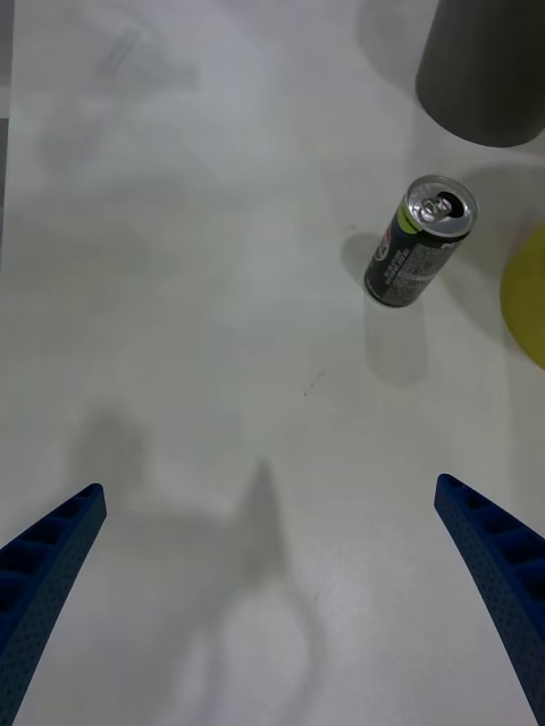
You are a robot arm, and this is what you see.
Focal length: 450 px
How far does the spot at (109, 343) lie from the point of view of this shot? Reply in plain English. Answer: 34 cm from the camera.
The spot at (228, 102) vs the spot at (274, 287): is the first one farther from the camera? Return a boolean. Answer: true
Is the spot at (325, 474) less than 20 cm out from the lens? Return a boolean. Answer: false
